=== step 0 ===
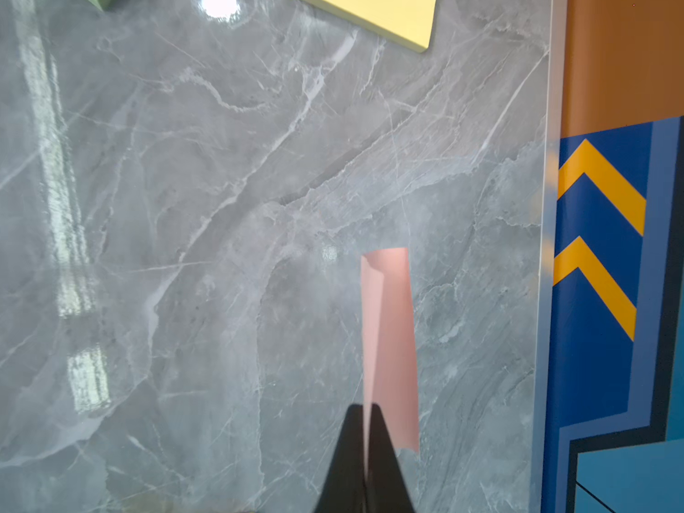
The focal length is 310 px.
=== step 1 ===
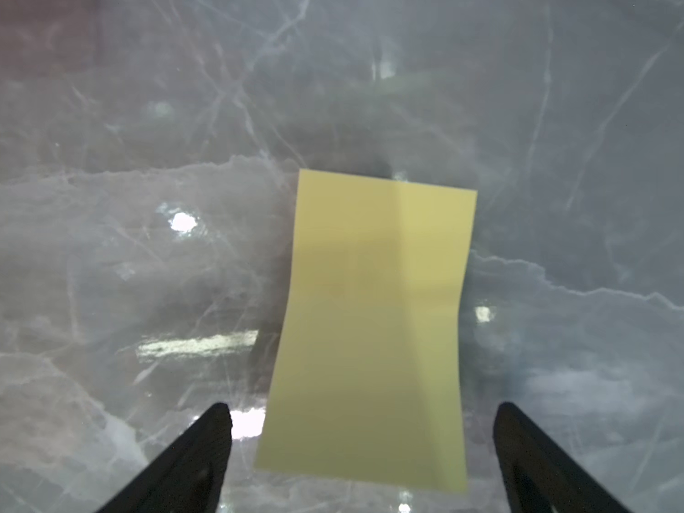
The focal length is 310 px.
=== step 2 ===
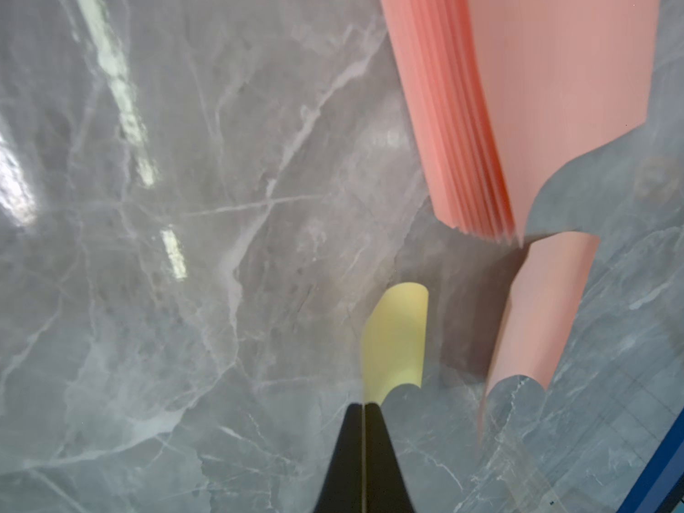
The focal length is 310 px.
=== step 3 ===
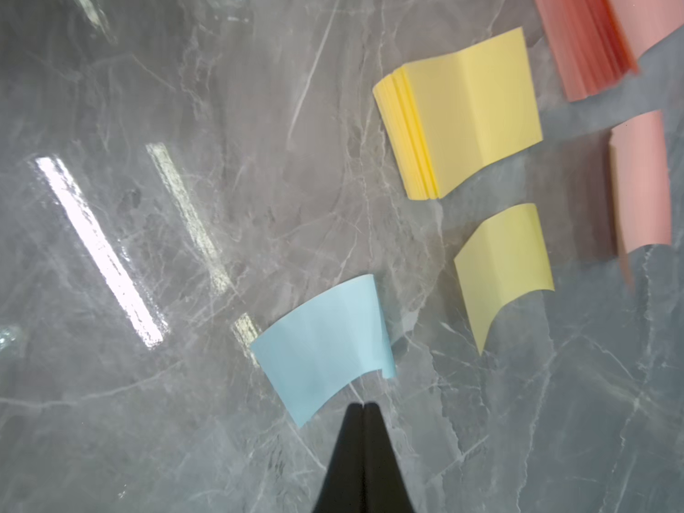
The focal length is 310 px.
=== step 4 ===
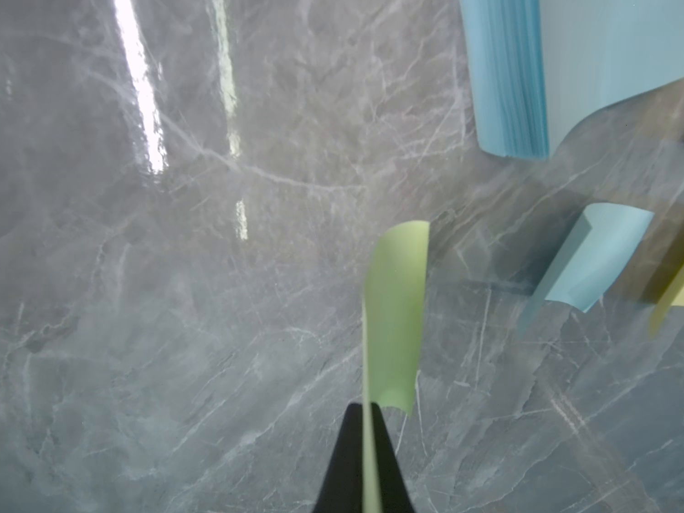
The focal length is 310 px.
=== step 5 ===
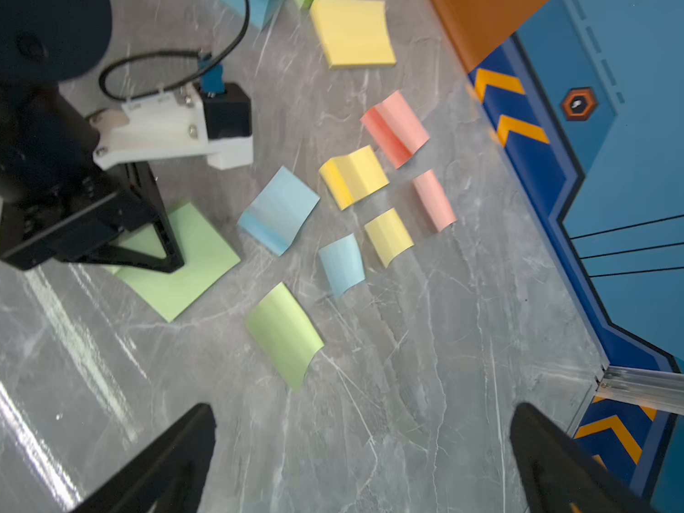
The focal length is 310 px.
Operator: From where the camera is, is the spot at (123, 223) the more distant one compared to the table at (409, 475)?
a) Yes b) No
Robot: b)
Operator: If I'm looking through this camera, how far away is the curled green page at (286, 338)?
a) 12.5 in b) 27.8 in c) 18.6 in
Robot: a)
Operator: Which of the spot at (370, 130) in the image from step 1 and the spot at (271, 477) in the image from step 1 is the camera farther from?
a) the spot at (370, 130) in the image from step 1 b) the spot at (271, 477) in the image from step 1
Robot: b)
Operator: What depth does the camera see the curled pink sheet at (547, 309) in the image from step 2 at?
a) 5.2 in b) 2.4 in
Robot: a)
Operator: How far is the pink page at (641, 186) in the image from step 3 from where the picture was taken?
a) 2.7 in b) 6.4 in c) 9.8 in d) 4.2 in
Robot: b)
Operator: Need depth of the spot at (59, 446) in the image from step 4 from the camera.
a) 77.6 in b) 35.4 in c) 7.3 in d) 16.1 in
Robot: c)
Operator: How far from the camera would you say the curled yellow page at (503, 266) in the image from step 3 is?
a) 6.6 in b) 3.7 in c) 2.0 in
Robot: a)
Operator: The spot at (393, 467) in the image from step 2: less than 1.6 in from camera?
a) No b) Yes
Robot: a)
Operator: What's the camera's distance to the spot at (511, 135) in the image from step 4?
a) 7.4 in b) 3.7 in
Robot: b)
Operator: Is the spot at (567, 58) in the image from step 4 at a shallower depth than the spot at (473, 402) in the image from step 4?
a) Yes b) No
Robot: a)
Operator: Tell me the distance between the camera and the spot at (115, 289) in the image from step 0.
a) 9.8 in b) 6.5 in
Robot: b)
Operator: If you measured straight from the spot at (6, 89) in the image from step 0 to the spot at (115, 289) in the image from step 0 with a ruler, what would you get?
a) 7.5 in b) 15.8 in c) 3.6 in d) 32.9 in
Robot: c)
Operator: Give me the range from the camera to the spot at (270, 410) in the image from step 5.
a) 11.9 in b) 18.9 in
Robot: a)
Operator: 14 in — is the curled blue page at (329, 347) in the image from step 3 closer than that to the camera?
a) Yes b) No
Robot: a)
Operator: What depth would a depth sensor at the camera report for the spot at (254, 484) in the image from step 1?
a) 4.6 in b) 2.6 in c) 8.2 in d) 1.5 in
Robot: a)
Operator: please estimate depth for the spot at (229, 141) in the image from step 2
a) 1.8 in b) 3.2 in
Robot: b)
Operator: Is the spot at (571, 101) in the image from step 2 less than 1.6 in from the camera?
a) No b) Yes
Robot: a)
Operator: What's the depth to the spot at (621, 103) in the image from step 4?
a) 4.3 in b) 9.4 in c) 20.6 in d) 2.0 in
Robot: a)
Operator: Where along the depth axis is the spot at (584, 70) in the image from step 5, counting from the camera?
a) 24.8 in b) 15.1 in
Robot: b)
